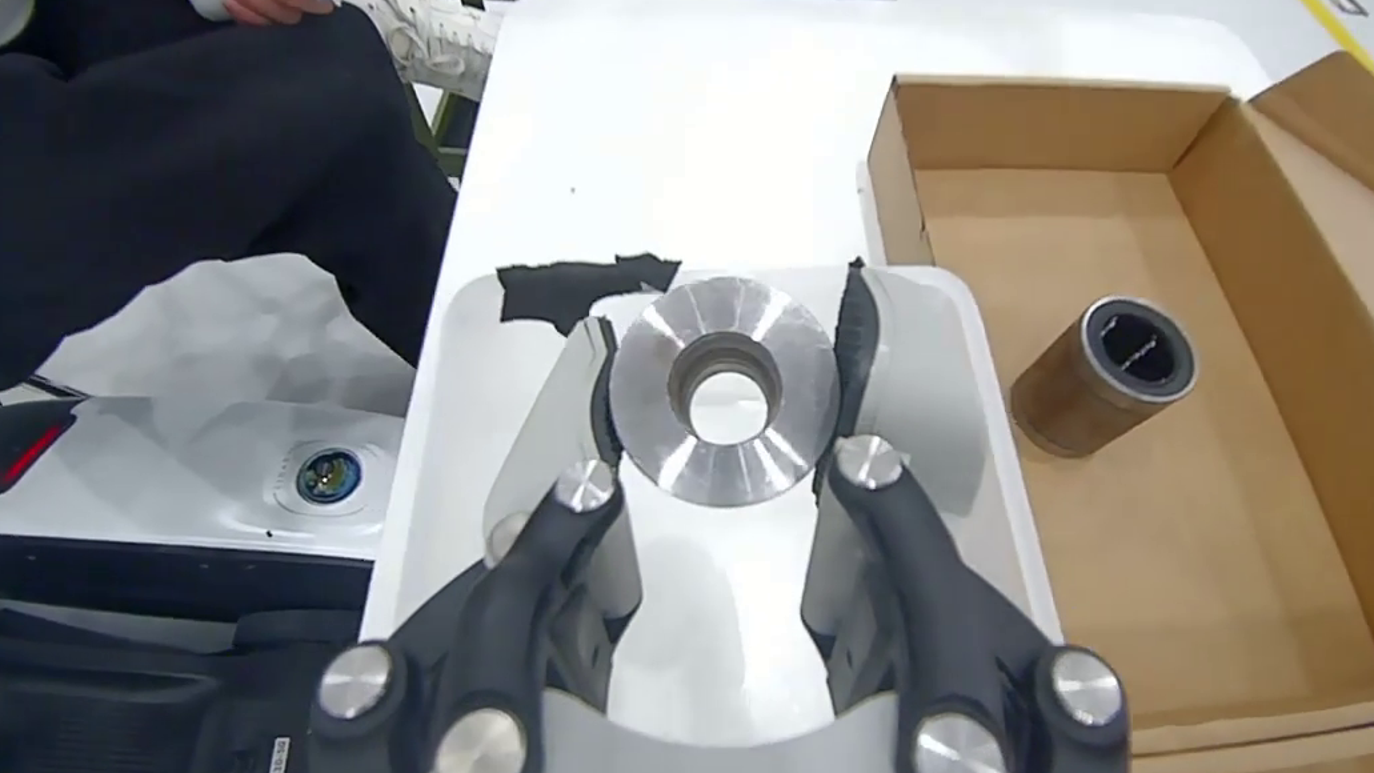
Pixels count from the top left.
Depth-wise, which is further back, the metal cylindrical bearing at (1081, 389) or the silver metal disc at (797, 375)? Tell me briefly.
Answer: The metal cylindrical bearing lies farther out.
Quick check: width of the metal cylindrical bearing at (1081, 389)? Tell me briefly.
Answer: About 4.8 centimetres across.
how long the metal cylindrical bearing at (1081, 389) in real life
Tell me briefly.
Answer: I make the metal cylindrical bearing at (1081, 389) about 8.2 centimetres.
